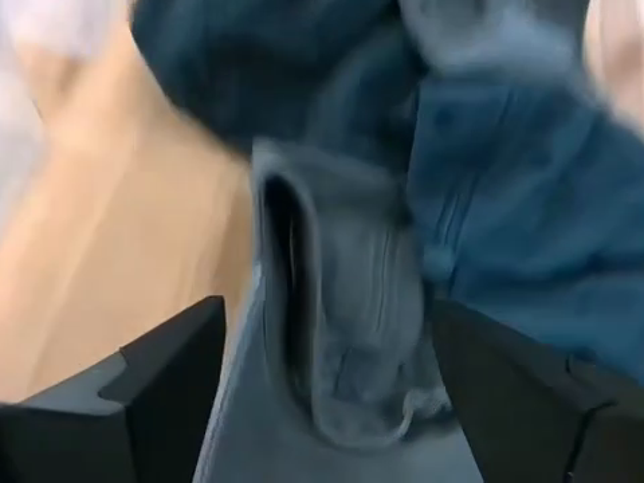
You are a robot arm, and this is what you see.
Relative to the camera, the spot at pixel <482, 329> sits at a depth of 0.089 meters.
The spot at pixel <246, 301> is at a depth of 0.224 meters.
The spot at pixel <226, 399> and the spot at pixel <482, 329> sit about 0.150 meters from each other.
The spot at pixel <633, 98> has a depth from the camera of 0.369 meters.
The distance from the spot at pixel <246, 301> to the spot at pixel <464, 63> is 0.169 meters.
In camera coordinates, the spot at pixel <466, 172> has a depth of 0.221 meters.
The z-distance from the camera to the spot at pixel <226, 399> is 0.203 meters.
